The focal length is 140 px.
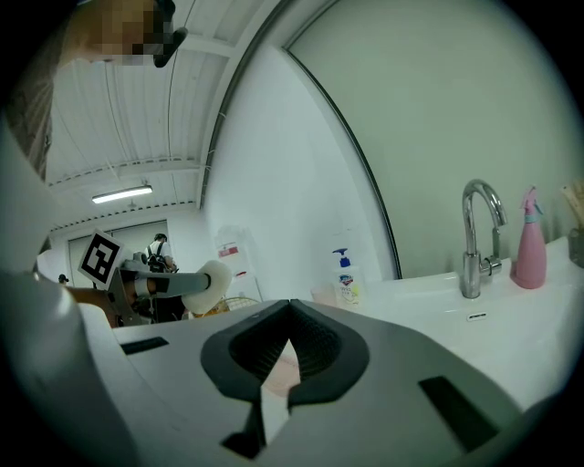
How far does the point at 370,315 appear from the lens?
0.34 m

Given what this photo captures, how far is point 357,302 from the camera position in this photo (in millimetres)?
387

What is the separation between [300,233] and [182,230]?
4312 millimetres

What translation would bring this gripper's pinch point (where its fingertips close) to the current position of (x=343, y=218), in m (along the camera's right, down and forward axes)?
(0.195, -0.102, 0.380)

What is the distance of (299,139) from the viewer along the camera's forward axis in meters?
0.57

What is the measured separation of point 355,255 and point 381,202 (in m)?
0.25

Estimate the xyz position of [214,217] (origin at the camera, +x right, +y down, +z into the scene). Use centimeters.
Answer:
(-148.8, -27.4, 244.5)

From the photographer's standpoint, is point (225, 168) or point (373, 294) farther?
point (225, 168)

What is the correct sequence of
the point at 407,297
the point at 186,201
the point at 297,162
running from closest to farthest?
1. the point at 407,297
2. the point at 297,162
3. the point at 186,201

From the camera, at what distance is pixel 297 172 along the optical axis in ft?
2.04

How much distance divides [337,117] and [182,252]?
14.819 ft

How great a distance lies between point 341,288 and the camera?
1.356 feet

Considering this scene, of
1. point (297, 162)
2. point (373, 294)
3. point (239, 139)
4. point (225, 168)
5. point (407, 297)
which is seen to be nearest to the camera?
point (407, 297)

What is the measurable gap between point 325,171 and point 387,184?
0.26 m

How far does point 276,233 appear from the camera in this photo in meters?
0.85

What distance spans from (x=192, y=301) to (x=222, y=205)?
192.8cm

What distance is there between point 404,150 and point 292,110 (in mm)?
555

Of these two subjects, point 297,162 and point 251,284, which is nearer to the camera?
point 297,162

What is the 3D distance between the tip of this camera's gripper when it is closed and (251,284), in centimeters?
126.5

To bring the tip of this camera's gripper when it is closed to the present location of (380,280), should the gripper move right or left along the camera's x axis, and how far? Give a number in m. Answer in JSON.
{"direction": "right", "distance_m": 0.308}

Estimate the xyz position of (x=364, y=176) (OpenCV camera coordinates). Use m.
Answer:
(0.295, -0.226, 0.504)

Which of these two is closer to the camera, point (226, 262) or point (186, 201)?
point (226, 262)

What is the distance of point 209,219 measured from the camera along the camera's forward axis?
2.97m

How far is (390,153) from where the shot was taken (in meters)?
0.44

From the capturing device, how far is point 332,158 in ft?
1.55

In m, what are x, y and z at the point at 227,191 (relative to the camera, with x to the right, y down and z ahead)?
(-0.776, -0.490, 1.535)

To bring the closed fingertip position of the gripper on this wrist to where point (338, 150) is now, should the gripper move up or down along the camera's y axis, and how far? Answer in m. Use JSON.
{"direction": "up", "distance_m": 0.348}
